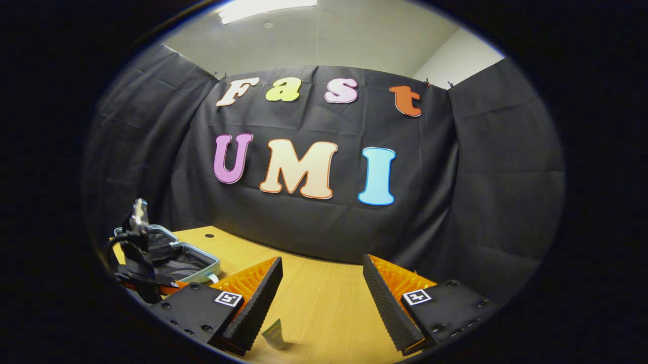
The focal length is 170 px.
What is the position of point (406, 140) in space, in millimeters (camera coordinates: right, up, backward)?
(427, 271, -724)

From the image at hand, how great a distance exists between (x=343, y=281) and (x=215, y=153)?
1027 mm

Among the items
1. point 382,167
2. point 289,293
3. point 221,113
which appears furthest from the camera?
point 221,113

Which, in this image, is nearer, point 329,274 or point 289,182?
point 329,274

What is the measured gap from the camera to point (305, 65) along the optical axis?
2.727 ft

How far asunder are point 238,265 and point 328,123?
2.868 feet

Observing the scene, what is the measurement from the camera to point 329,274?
0.596 m

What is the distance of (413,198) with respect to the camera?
693 mm

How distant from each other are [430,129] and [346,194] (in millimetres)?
639

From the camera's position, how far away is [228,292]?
0.067m

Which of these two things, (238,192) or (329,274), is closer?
(329,274)

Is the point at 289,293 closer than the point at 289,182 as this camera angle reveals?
Yes

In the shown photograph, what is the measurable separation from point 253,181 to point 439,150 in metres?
1.000

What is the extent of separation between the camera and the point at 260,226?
2.540 ft

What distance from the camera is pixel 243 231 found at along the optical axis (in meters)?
0.797

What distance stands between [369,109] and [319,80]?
15.77 inches

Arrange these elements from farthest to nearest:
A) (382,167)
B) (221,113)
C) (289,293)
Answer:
(221,113) > (382,167) > (289,293)

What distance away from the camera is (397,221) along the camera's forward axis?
698 mm

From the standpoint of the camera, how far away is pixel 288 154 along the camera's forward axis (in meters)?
0.778

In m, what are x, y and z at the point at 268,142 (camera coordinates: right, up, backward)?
(-0.292, 0.263, -0.791)

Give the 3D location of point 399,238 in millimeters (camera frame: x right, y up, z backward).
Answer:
(379, -294, -707)

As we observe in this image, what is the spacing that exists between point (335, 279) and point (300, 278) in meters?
0.143

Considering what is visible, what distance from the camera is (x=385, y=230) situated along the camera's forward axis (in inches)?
27.71
